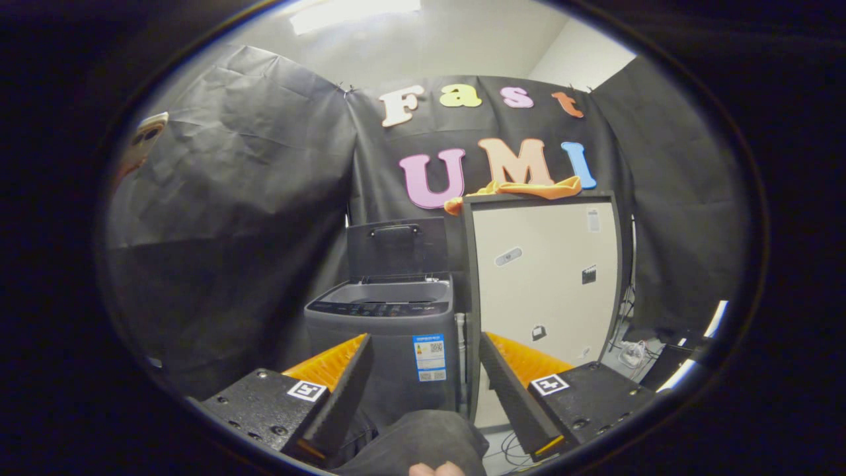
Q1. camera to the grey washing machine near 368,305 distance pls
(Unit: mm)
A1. Roughly 471 millimeters

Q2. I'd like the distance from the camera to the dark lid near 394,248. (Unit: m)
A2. Roughly 0.694 meters

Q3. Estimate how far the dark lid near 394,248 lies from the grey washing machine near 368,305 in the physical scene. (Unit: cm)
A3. Roughly 26.8 centimeters

